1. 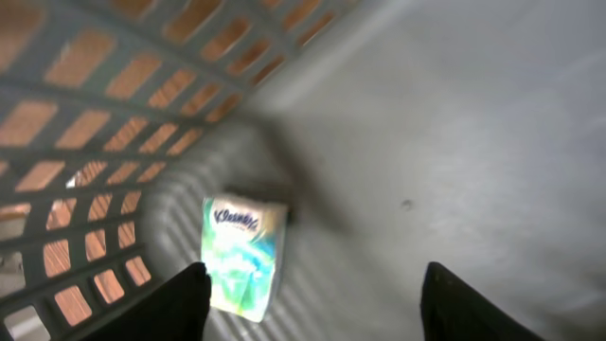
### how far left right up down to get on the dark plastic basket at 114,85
left: 8 cm; up: 5 cm

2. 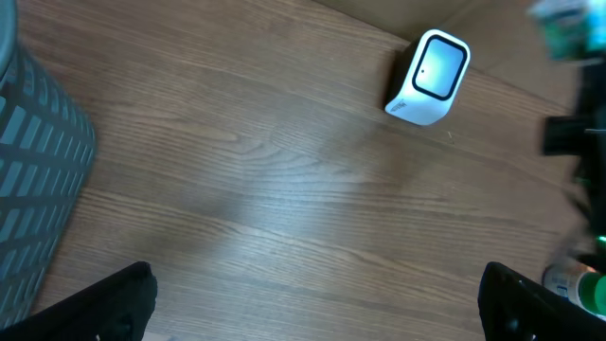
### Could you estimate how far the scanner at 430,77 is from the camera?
46 cm

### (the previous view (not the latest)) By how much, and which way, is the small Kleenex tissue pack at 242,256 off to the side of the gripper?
left: 4 cm

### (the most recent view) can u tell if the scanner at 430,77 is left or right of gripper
right

